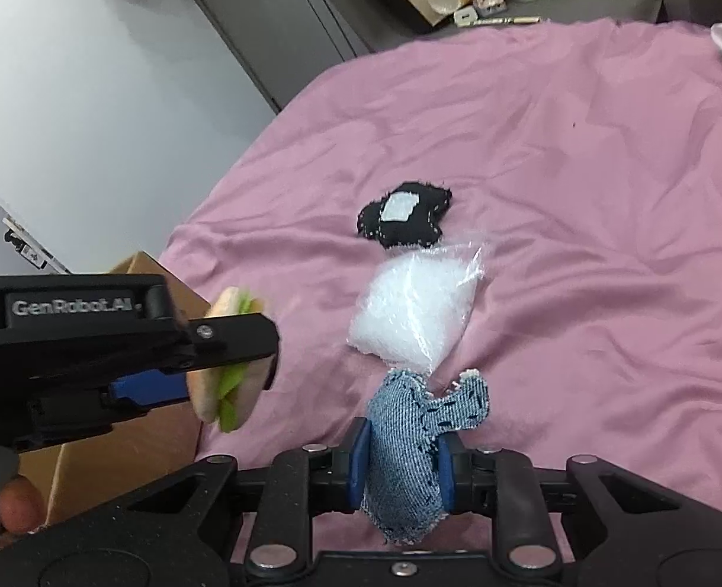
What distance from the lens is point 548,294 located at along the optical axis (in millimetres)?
194

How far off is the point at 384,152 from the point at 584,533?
13.95 inches

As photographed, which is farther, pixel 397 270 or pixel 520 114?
pixel 520 114

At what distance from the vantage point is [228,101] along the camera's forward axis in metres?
1.47

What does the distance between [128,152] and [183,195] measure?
0.26 meters

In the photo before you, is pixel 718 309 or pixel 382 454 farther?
pixel 718 309

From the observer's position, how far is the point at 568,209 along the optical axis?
0.764ft

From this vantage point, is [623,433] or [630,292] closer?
[623,433]

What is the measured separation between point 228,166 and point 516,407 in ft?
5.10

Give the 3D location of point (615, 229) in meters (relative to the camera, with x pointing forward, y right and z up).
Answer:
(0.207, 0.135, 0.036)

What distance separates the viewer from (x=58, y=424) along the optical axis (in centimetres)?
14.6

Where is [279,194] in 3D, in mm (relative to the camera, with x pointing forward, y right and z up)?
(422, -80, 97)

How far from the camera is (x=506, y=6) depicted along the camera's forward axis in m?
0.58

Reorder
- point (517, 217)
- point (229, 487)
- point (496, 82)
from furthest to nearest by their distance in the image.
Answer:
point (496, 82), point (517, 217), point (229, 487)

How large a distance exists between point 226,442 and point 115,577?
23.3 centimetres

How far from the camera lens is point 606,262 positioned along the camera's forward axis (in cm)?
19.2

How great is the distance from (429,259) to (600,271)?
0.09 meters

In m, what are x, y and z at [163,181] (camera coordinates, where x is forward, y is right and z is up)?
(1.364, -0.672, 0.384)

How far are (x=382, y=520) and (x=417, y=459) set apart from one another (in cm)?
2.5

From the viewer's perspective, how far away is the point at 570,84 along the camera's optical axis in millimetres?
299

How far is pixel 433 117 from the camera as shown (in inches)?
14.67

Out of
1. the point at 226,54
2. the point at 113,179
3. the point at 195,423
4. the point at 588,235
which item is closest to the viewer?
the point at 588,235

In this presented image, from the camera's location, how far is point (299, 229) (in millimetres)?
357
